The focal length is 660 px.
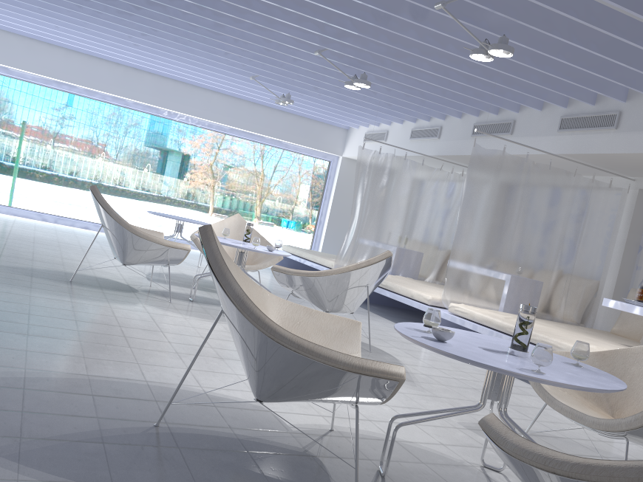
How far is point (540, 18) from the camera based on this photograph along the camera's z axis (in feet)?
14.8

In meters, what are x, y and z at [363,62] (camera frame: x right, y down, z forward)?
(0.43, -1.81, 6.70)

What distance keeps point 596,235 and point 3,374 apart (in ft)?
19.1

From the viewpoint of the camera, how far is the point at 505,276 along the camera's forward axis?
6328 mm

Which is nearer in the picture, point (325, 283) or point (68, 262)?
point (325, 283)

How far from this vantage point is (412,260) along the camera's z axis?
27.8 feet

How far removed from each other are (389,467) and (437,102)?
5.68 m

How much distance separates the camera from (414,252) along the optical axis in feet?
27.8

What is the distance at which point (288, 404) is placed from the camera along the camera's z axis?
9.83 feet

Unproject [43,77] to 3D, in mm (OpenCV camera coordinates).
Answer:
(-3897, -2293, 9173)

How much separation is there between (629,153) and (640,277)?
1671mm

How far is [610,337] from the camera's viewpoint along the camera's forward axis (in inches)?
232

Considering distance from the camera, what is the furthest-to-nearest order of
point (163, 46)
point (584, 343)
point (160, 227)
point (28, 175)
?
point (160, 227) → point (28, 175) → point (163, 46) → point (584, 343)

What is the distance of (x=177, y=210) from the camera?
11.8m

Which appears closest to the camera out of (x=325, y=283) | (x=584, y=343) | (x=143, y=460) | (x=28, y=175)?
(x=143, y=460)

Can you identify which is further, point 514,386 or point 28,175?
point 28,175

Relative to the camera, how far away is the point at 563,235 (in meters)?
6.52

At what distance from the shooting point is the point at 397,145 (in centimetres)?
934

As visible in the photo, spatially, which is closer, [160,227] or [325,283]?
[325,283]

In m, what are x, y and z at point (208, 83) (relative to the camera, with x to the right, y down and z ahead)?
(-1.66, -2.30, 9.57)

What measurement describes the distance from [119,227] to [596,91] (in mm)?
4115

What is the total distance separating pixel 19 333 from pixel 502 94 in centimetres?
508

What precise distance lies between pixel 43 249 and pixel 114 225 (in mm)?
2043
